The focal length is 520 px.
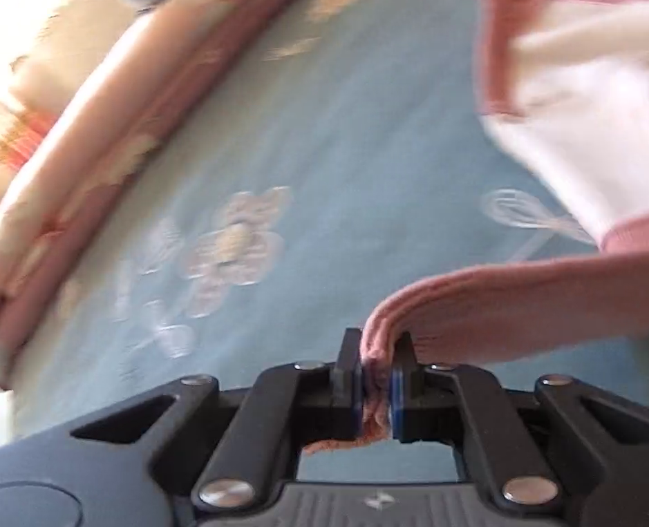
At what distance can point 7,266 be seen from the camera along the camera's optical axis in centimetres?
100.0

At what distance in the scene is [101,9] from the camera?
6.749 feet

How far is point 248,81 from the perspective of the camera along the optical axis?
0.827 metres

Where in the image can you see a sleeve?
[530,314]

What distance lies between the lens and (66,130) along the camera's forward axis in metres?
0.928

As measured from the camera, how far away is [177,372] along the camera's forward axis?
552 millimetres

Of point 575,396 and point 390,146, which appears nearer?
point 575,396

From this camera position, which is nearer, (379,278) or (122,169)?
(379,278)

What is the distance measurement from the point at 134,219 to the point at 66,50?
1.791 m

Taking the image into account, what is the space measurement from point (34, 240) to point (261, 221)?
2.276 ft

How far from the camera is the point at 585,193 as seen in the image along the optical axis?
0.863ft

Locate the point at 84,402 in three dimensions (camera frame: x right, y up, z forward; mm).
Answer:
(-361, -211, 694)

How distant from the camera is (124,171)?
3.182 ft

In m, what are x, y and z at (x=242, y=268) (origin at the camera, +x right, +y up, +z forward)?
(-0.089, -0.006, 0.558)

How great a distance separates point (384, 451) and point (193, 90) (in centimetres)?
80.5

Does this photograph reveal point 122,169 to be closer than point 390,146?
No

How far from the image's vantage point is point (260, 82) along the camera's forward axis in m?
0.787

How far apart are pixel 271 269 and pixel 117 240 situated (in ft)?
1.616
